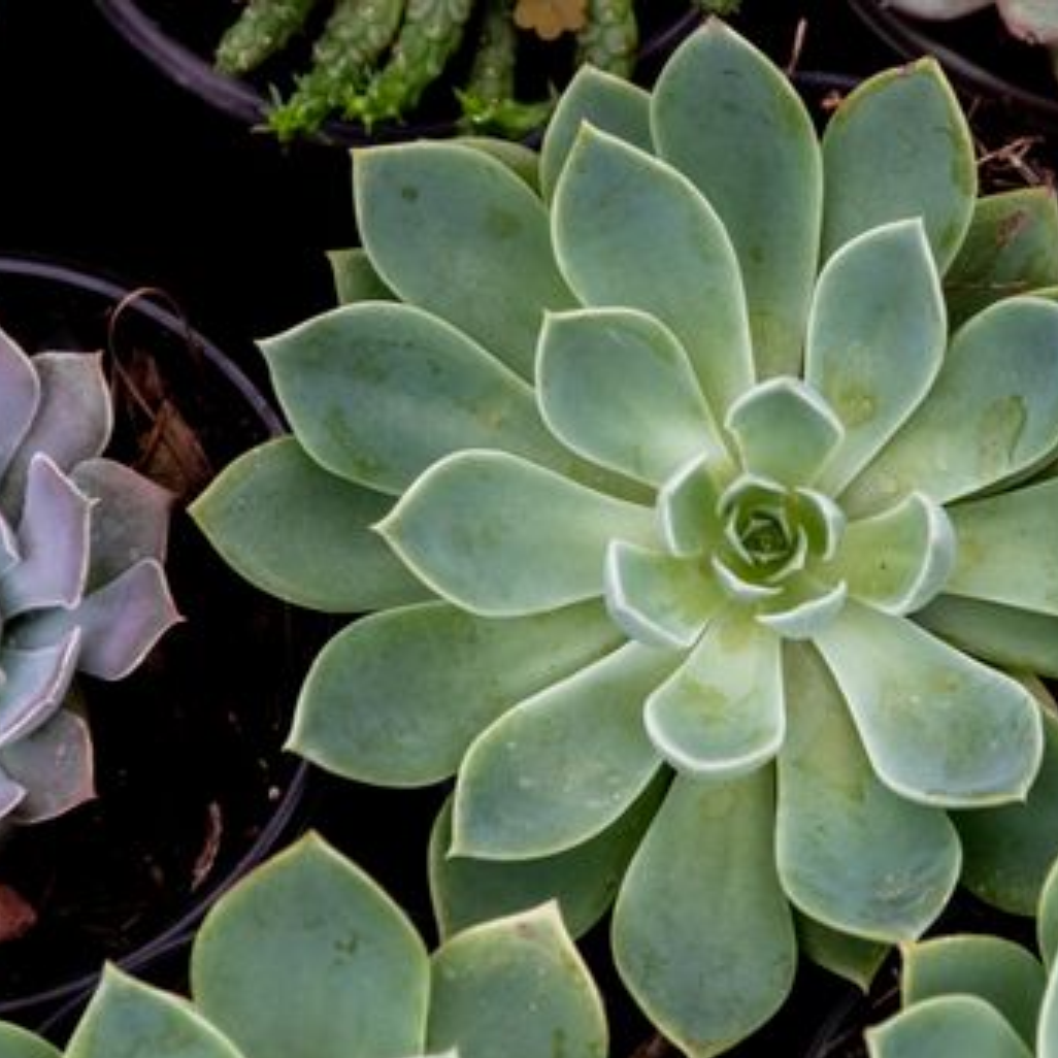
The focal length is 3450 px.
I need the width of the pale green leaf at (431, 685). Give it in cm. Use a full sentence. The pale green leaf at (431, 685) measures 2.1 cm across.
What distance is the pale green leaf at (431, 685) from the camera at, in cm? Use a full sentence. The camera sees the pale green leaf at (431, 685) at a depth of 43.8 cm.
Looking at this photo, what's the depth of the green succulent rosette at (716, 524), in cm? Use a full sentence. The range from the camera to the green succulent rosette at (716, 524) is 44.1 cm.
